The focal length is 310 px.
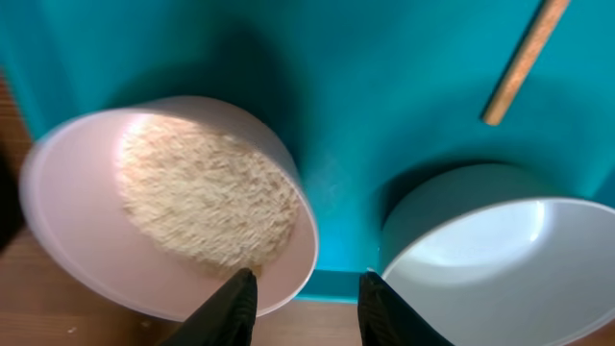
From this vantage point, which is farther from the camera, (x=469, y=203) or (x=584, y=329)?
(x=584, y=329)

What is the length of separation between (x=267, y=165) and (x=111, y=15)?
91 millimetres

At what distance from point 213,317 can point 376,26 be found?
0.395ft

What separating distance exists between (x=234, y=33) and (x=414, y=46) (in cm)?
7.6

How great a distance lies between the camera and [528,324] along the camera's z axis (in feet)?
0.583

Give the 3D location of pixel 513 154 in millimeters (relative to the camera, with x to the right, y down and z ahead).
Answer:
(104, -10, 157)

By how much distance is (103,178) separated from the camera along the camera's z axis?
0.148 m

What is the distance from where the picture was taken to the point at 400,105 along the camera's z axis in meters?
0.146

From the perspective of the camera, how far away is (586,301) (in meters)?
0.160

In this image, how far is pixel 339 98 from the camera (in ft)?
0.476

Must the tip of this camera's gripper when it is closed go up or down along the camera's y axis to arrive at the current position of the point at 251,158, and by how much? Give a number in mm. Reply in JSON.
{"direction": "up", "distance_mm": 42}

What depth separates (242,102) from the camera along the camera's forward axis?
0.147 meters

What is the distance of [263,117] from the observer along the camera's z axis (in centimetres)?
15.1

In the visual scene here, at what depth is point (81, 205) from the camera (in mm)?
141

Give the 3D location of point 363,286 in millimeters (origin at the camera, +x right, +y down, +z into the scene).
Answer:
(16, 32, 89)

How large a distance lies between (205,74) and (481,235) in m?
0.177

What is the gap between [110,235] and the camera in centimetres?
15.8

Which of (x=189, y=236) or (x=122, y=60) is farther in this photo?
(x=189, y=236)

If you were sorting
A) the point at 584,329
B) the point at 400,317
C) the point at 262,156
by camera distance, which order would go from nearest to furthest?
the point at 400,317 → the point at 262,156 → the point at 584,329

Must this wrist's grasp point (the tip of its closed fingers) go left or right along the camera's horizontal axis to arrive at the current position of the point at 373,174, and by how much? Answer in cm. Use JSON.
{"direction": "right", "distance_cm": 3.6}

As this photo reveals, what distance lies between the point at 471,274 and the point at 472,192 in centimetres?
9.7

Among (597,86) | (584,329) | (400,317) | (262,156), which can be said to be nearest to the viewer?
(400,317)

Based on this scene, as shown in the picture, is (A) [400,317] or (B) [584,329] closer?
(A) [400,317]

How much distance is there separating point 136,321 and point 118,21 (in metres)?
0.233

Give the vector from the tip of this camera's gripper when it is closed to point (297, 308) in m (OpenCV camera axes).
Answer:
(-0.008, 0.070, 0.146)

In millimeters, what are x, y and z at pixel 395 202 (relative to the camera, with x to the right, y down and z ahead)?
(49, 16, 176)

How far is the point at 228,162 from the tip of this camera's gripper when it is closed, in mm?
80
